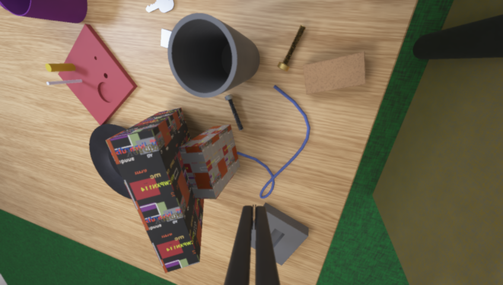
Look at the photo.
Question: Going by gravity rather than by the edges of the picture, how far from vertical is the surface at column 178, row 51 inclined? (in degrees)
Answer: 2 degrees

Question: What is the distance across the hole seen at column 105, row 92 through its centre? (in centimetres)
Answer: 4 cm

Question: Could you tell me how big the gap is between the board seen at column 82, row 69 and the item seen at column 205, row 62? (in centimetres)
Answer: 16 cm

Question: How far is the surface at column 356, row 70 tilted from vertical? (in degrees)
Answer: 90 degrees

